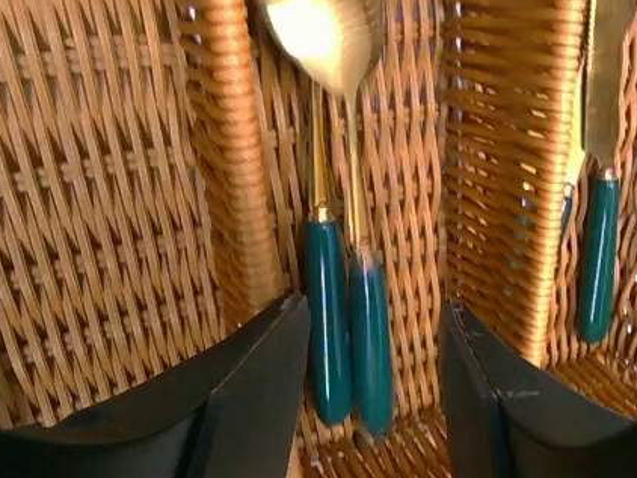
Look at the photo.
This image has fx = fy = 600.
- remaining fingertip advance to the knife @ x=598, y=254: 3.0 inches.
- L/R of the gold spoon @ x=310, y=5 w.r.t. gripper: Left.
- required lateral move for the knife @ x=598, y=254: Right.
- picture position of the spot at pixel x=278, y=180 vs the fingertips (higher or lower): Higher.
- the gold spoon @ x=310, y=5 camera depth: 6.1 inches.
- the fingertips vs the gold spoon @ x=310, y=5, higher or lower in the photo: Lower.
